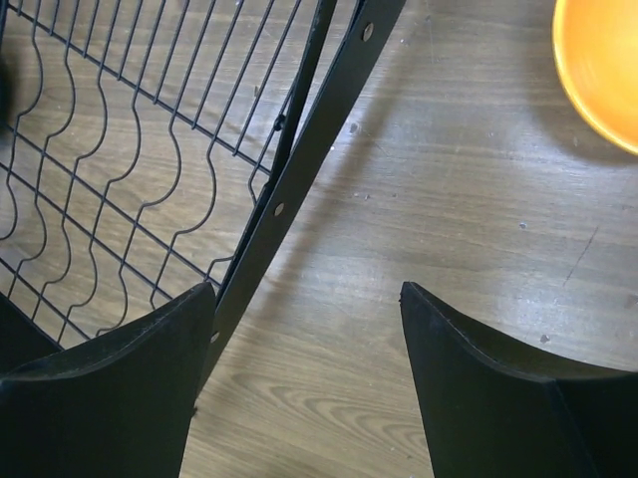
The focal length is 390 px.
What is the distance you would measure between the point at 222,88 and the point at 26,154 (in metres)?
0.223

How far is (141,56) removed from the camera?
0.282m

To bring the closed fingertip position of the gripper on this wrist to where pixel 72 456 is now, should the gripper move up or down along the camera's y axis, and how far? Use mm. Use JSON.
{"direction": "down", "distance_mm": 17}

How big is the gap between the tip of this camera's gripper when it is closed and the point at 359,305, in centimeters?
12.0

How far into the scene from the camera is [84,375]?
69mm

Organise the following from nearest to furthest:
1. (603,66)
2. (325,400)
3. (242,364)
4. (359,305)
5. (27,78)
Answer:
1. (603,66)
2. (359,305)
3. (325,400)
4. (242,364)
5. (27,78)

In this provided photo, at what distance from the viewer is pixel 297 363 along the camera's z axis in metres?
0.291

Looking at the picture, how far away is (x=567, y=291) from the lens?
215 mm

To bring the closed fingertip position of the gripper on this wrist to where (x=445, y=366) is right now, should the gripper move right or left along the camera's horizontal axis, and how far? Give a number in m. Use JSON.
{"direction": "right", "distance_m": 0.037}

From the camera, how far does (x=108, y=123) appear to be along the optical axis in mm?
310

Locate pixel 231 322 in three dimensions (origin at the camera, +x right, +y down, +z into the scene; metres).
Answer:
(-0.056, 0.051, 0.246)

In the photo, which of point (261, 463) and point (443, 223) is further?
point (261, 463)

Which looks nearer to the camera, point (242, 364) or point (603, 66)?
point (603, 66)

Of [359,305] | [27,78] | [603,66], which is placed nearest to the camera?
[603,66]

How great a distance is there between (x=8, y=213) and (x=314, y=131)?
1.194ft

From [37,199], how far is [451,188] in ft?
1.206

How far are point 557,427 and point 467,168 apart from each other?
0.187m

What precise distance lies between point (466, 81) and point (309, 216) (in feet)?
0.404

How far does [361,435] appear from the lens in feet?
0.931

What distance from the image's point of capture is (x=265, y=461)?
324 mm

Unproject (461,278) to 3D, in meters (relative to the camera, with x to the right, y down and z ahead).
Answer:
(0.084, 0.022, 0.235)

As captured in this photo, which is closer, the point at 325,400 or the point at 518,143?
the point at 518,143

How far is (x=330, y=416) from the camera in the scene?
0.953 ft

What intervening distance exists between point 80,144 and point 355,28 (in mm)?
271

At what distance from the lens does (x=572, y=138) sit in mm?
199

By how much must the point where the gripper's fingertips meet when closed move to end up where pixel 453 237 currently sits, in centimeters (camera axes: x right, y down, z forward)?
(8.4, -2.2, 8.2)

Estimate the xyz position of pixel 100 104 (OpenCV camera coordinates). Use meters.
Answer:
(-0.177, -0.109, 0.309)
